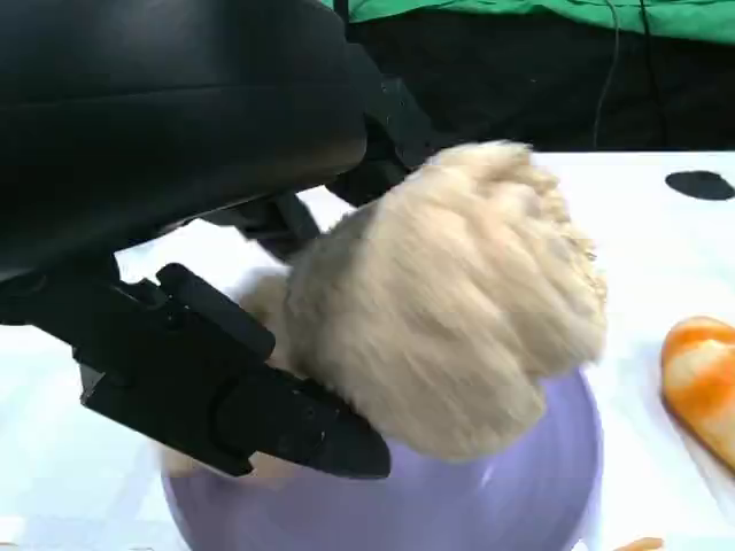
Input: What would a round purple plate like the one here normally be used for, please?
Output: Serving or holding food.
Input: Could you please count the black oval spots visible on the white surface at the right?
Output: Just one.
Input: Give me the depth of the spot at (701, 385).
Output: 21.5 cm
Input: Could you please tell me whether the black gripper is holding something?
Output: Yes, it is.
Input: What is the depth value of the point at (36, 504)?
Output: 20.3 cm
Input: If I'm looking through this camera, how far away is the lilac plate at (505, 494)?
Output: 19.4 cm
